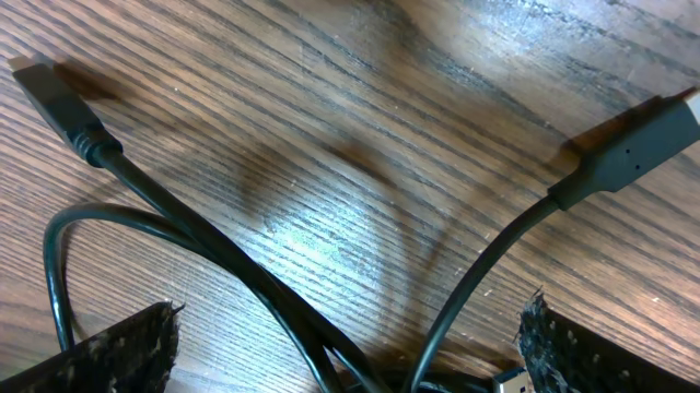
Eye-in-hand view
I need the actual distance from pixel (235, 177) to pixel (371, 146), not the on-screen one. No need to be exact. around 4 cm
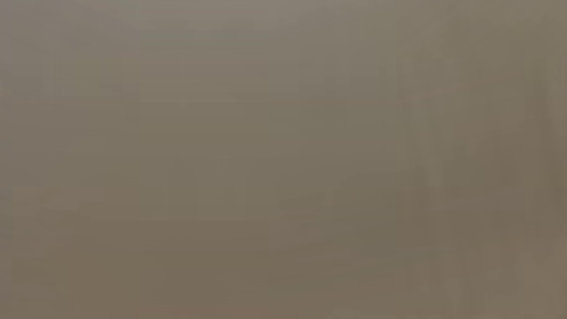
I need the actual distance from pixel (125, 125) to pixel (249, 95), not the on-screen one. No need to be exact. around 11 cm
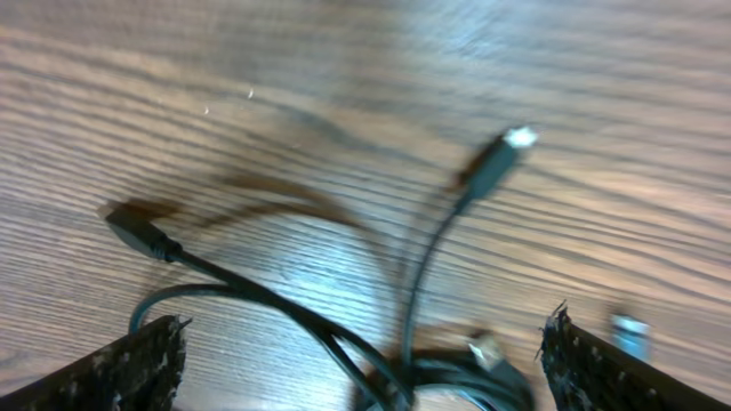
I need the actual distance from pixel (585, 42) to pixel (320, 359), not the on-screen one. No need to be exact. around 18 cm
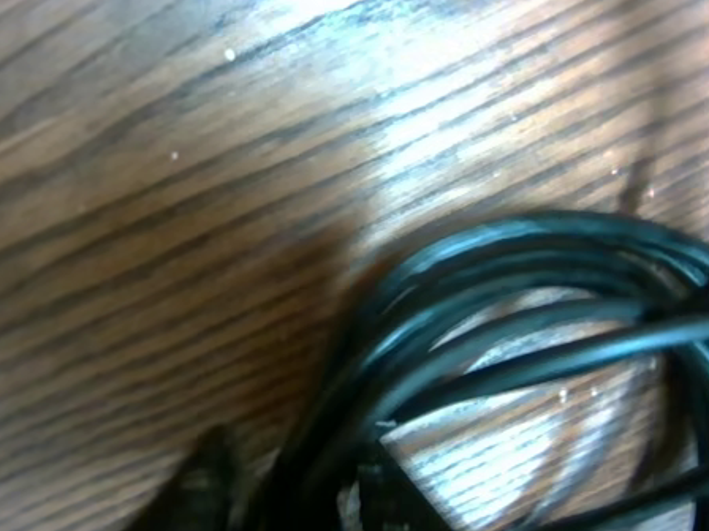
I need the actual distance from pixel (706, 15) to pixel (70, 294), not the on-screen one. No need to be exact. around 13 cm
